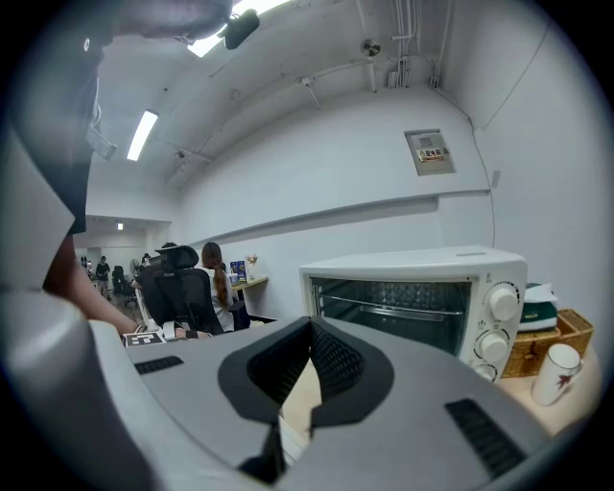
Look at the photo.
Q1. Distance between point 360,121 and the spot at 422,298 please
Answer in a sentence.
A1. The spot at 422,298 lies at a distance from point 360,121 of about 1.90 metres.

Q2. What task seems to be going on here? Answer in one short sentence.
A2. A gripper seems to be working at a table with a toaster oven on it.

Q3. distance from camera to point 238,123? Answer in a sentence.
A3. The estimated depth of point 238,123 from the camera is 1.65 metres.

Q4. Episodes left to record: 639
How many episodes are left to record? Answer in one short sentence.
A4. There are 639 episodes left to record.

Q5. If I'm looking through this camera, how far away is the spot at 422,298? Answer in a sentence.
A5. From where the picture was taken, the spot at 422,298 is about 0.34 metres away.

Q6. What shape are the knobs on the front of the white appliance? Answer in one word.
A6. Round

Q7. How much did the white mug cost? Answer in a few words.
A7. Can't tell from the photo

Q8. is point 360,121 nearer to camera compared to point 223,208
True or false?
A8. true

